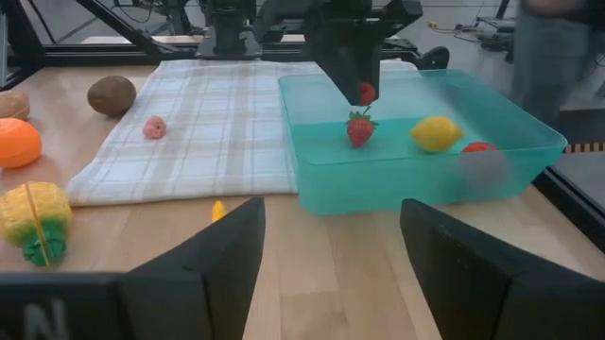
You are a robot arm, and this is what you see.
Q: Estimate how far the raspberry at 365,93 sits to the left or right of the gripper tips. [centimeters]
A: right 5
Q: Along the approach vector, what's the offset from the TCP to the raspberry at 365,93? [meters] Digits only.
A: 0.22
